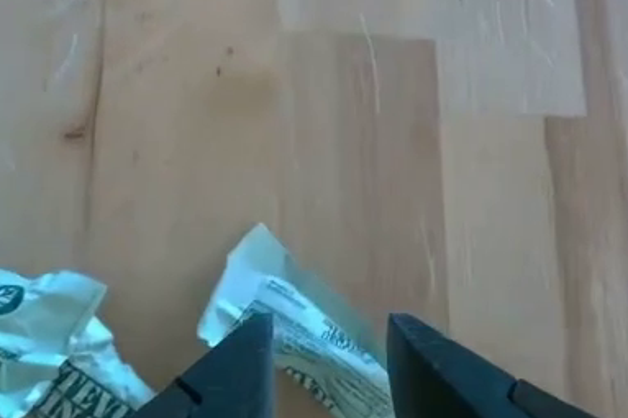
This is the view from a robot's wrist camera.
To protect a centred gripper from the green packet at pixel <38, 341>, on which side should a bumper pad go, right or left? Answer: Left.
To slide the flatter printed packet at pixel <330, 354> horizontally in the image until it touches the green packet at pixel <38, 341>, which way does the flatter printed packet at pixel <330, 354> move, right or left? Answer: Left.
